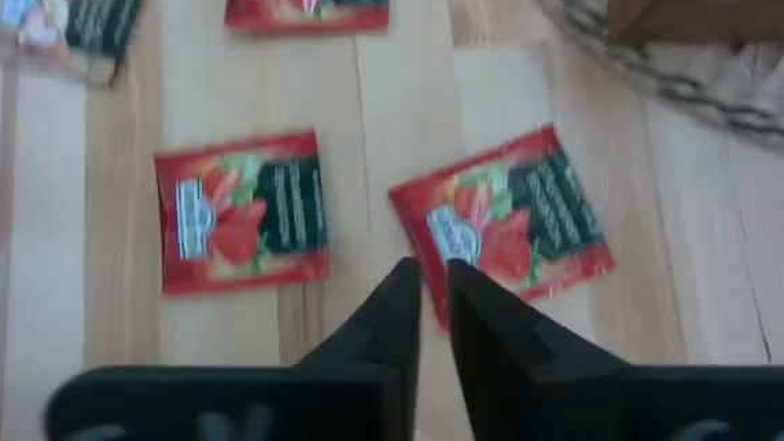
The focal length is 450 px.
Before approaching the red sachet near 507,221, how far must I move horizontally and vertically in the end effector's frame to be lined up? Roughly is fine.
Move 4 centimetres to the right and 2 centimetres down.
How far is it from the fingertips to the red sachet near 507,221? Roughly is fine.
It measures 9 centimetres.
